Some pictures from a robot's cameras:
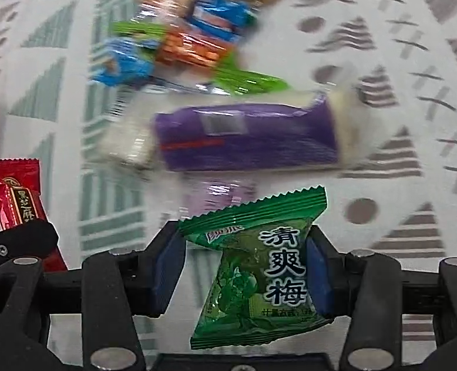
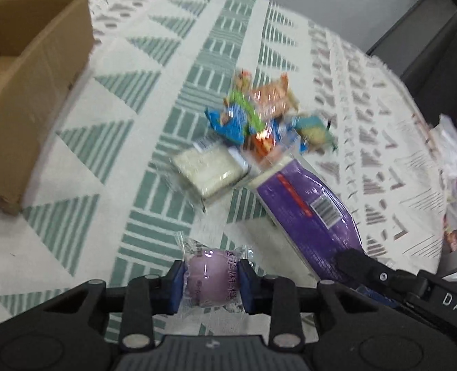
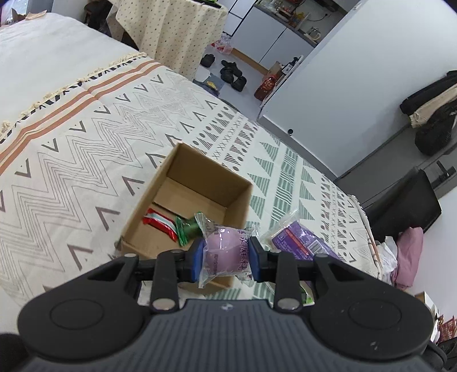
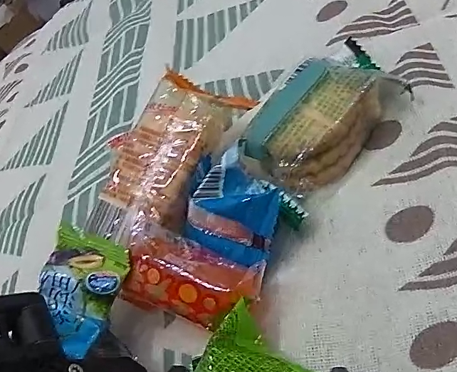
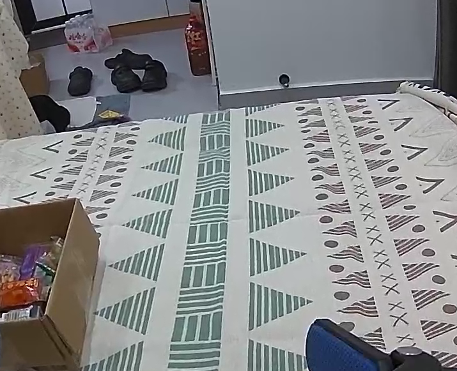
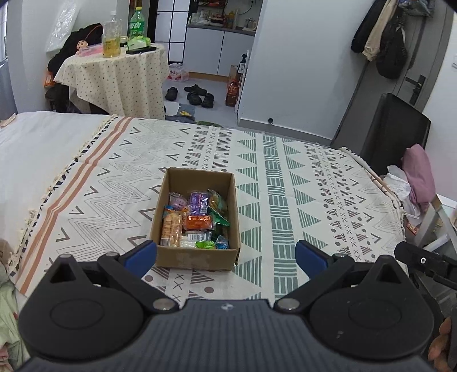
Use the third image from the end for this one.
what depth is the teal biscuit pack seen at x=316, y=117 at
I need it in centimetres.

About 19.9cm

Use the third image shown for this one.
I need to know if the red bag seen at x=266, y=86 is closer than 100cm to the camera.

No

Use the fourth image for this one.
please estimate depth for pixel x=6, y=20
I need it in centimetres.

About 191.4cm

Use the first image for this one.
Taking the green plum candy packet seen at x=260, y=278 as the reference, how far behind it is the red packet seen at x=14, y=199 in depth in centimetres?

About 8.2cm

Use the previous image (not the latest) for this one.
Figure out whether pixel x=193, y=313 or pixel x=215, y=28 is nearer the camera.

Pixel x=193, y=313

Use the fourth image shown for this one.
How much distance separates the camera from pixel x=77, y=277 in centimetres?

About 19.0cm

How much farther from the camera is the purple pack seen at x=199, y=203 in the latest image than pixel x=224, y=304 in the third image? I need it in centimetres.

40.7cm

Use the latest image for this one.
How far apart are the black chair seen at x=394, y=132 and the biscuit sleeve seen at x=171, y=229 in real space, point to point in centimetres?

About 96.8cm

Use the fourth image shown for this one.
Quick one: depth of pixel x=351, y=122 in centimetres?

About 19.6cm

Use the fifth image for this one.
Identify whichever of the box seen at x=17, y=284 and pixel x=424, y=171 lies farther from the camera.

Pixel x=424, y=171

